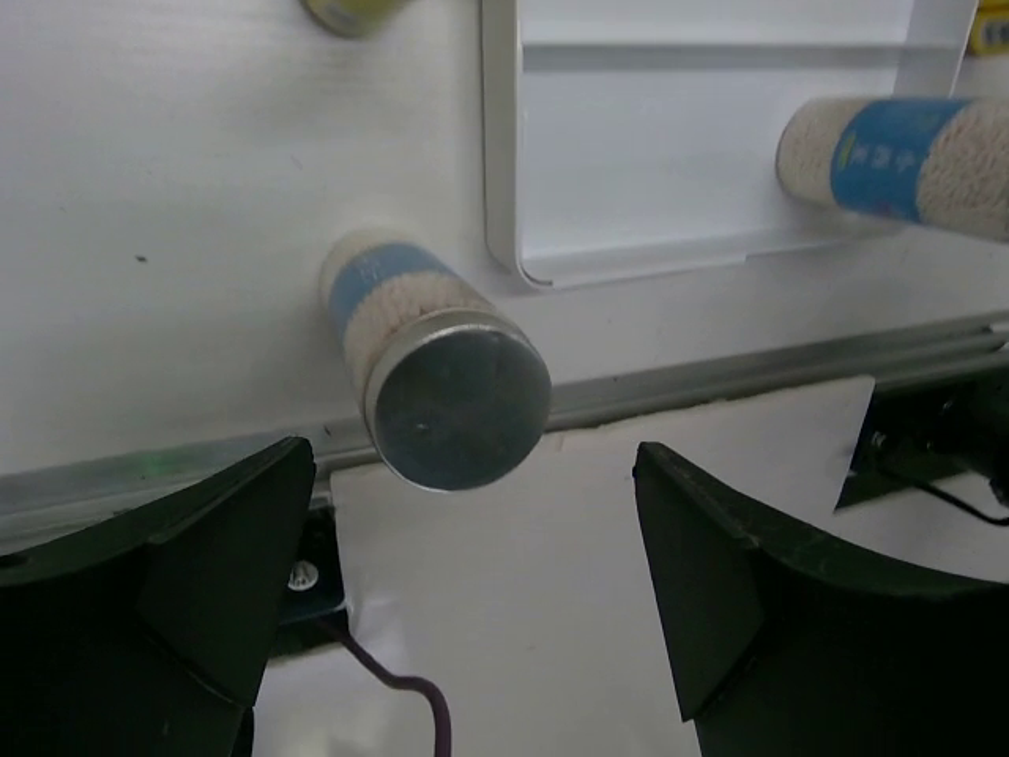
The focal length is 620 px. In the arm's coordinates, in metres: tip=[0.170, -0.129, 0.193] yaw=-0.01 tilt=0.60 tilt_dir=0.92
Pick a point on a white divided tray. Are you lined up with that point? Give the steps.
White divided tray: pixel (636, 114)
Spot straight below the gripper: (427, 395)
Gap right in the image ≈ 0.155 m
Gap up in the image ≈ 0.076 m
Image right, in the arm's axes = (cos(yaw), sin(yaw)) = (cos(-0.01), sin(-0.01)) = (1.000, -0.010)
Image up, in the arm's axes = (-sin(yaw), cos(yaw)) = (0.010, 1.000)
Move = gap right × image right + gap up × image up = 0.155 × (1.000, -0.010) + 0.076 × (0.010, 1.000) = (0.156, 0.074) m
Goal = tip + move = (0.170, -0.129) + (0.156, 0.074) = (0.326, -0.055) m
Distance to move = √(0.156² + 0.074²) = 0.173 m
Lined up (within 0.02 m)? 0.173 ≥ 0.02, so no
